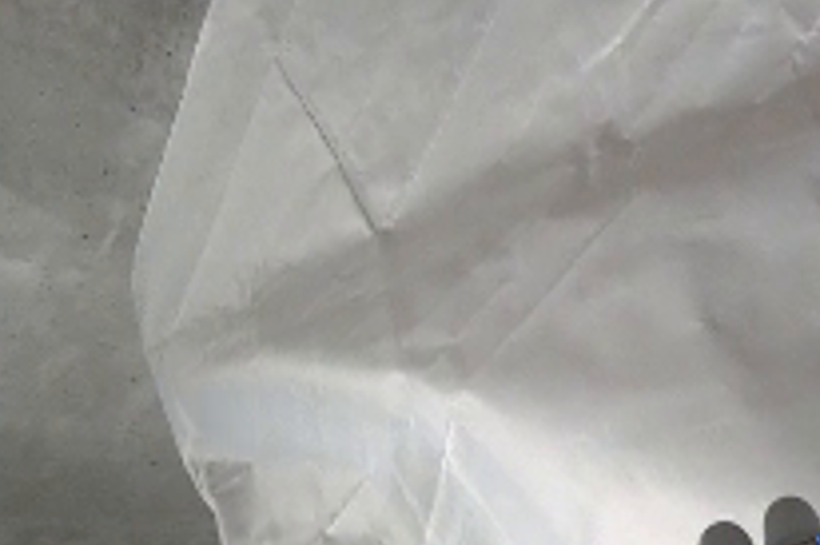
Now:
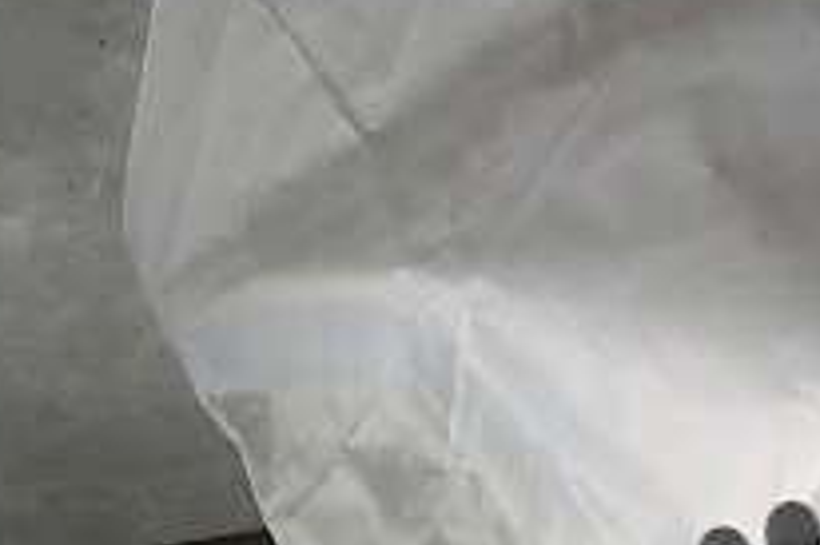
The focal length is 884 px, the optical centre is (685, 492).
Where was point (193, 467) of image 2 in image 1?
[170, 517]
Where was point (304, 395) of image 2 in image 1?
[288, 474]
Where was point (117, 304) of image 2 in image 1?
[115, 352]
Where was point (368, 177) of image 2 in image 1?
[375, 273]
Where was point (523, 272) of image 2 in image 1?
[513, 394]
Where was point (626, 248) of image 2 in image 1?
[615, 387]
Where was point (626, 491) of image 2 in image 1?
out of view
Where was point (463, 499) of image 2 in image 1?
out of view
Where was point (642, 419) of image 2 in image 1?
out of view
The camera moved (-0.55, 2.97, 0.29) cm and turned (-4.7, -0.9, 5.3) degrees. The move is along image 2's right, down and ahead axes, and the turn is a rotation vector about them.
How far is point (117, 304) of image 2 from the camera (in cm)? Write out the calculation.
In image 1: (115, 352)
Lens distortion: small, but non-square pixels can throw off triangulation
Estimated depth ≈ 112.2 cm
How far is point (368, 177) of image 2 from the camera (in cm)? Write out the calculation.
In image 1: (375, 273)
Lens distortion: small, but non-square pixels can throw off triangulation
Estimated depth ≈ 64.8 cm
